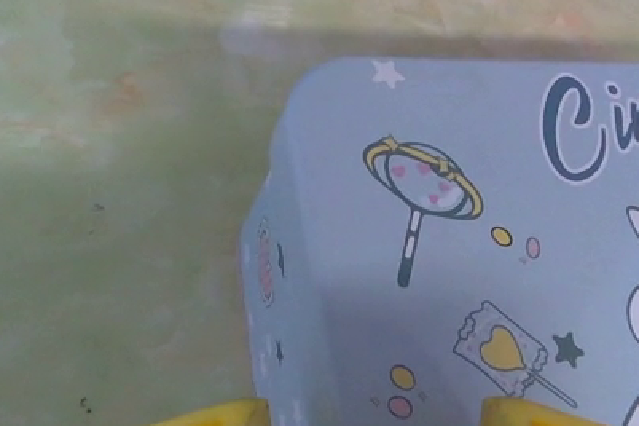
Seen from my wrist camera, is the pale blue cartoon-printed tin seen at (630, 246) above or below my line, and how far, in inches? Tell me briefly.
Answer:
0.3 inches up in the wrist view.
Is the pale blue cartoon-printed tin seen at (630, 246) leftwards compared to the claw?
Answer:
no
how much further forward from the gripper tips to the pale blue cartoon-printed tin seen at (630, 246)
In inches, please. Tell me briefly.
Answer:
Roughly 1.1 inches ahead of the tips.
